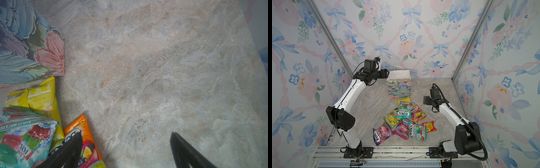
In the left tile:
Input: Would you say the yellow packet at pixel 39,96 is less than 42 cm from the gripper's fingertips?
Output: yes
Input: In the gripper's frame of reference, is the orange packet at pixel 88,145 up or down from the jaws' axis, and how much? Roughly is fine.
Output: down 10 cm
Input: How much do the fingers need to go left or right to get in line with the orange packet at pixel 88,145? Roughly is fine.
Output: left 7 cm
Input: How far does the hand have to reach forward to get level with the orange packet at pixel 88,145? Roughly is fine.
Output: 5 cm
